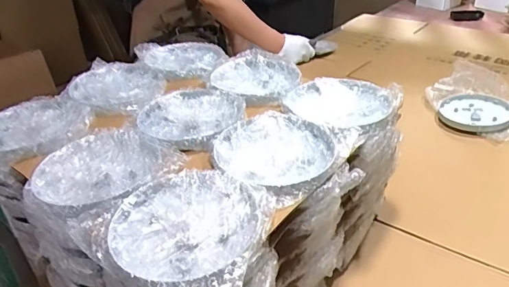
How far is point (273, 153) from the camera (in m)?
0.469
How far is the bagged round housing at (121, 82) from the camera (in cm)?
61.3
